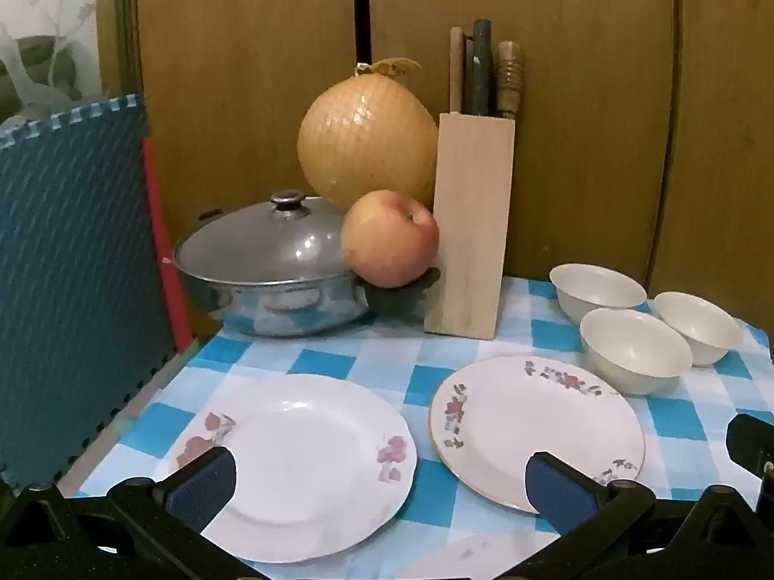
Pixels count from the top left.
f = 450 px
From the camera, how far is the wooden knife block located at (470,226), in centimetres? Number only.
40.7
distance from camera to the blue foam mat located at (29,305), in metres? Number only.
0.528
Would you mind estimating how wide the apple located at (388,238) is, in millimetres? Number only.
80
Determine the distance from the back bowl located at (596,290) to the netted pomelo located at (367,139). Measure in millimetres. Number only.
319
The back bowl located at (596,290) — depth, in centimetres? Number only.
49.8
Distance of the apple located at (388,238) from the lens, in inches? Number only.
13.3
